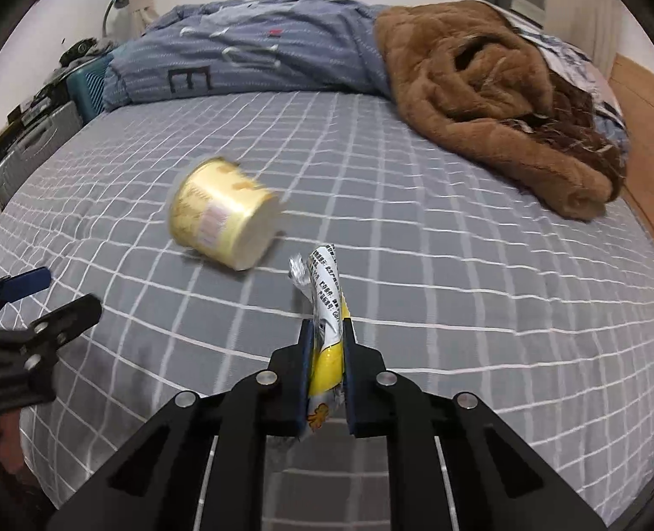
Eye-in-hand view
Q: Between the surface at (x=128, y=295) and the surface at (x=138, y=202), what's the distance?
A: 14.8 cm
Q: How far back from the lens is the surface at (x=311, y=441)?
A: 13.7 cm
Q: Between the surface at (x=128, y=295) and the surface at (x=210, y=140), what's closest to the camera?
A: the surface at (x=128, y=295)
